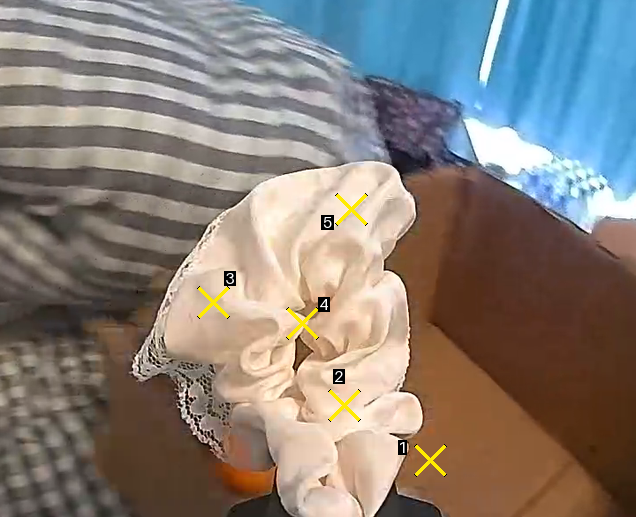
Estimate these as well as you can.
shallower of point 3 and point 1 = point 3
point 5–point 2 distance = 1.5 inches
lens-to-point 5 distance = 4.4 inches
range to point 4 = 3.9 inches
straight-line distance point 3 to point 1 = 11.2 inches
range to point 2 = 3.8 inches
